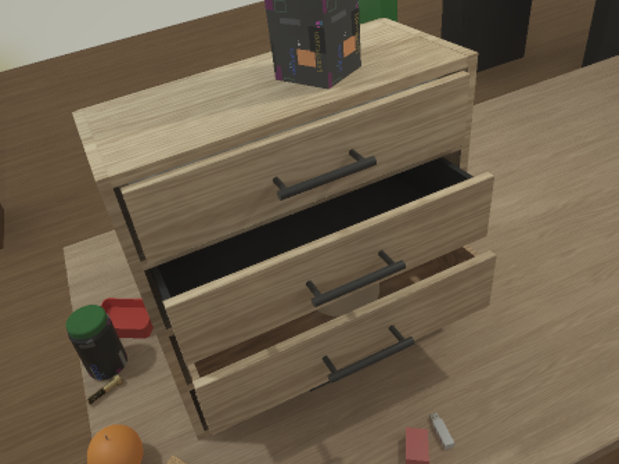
### How far is pixel 69,359 from where the picture was taken?
1) 42.2 cm
2) 181.3 cm
3) 87.4 cm
2

### Between the jar located at 96,342 and the block located at 417,449, how far is it?
1) 32.3 cm
2) 49.7 cm
3) 76.5 cm
2

### Check whether the distance from the camera to the jar located at 96,342 exceeds 50 cm.
1) Yes
2) No
1

### Taking depth into account, what's the distance between pixel 164,187 and the tray located at 128,317?
1) 53.9 cm
2) 117.5 cm
3) 256.3 cm
1

### Which of the block located at 417,449 or the tray located at 128,317 is the shorter distance from the camera?
1) the tray
2) the block
2

### How far apart are pixel 69,359 and pixel 204,330 in real space, point to point?
1) 217.0 cm
2) 99.6 cm
3) 320.3 cm
4) 147.1 cm
4

